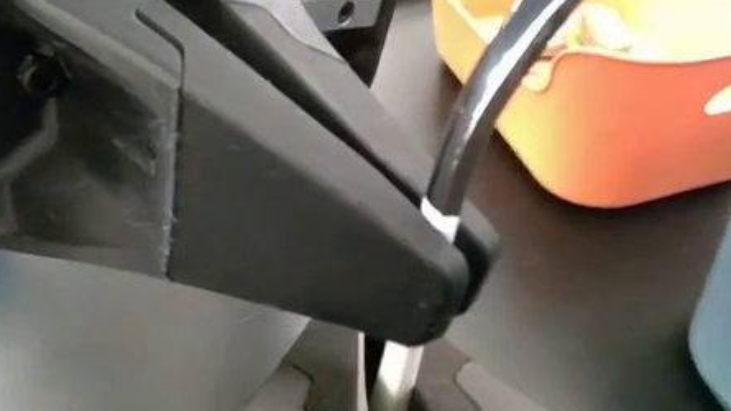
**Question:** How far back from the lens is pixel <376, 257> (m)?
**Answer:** 0.06

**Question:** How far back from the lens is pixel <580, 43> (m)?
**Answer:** 0.48

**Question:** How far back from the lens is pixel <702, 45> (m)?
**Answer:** 0.45

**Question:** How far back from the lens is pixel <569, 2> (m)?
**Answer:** 0.07

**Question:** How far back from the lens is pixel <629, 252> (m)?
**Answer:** 0.33

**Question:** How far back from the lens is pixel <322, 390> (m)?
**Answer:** 0.06

